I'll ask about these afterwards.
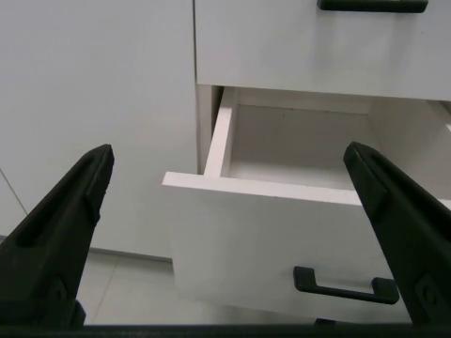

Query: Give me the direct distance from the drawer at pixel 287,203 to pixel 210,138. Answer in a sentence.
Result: The drawer at pixel 287,203 and pixel 210,138 sit about 22.3 cm from each other.
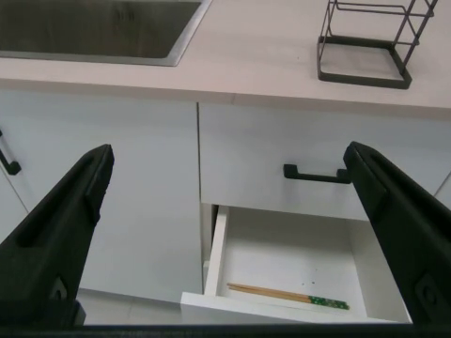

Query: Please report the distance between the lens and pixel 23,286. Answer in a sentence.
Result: Looking through the camera, pixel 23,286 is about 6.5 cm away.
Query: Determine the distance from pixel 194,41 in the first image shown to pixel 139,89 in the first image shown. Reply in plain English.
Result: Straight-line distance, pixel 194,41 in the first image shown to pixel 139,89 in the first image shown: 10.3 cm.
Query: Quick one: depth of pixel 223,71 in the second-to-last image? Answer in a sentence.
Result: The camera is separated from pixel 223,71 in the second-to-last image by 39.6 cm.
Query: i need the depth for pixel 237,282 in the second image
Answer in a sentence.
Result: The z-distance from the camera to pixel 237,282 in the second image is 64.2 cm.
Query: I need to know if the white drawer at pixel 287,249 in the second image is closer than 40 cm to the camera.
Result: nope
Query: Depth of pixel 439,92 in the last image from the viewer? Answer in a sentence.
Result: The photo places pixel 439,92 in the last image at a depth of 41.9 cm.
